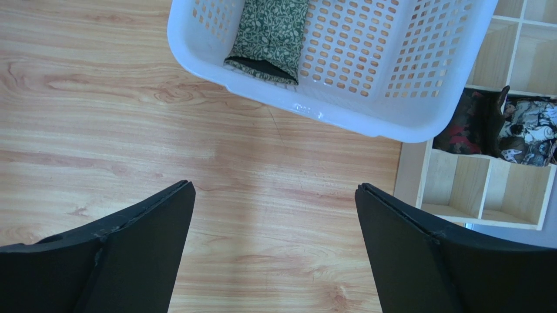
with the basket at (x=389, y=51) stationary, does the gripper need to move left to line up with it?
No
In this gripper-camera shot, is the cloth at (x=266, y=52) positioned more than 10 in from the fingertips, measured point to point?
No
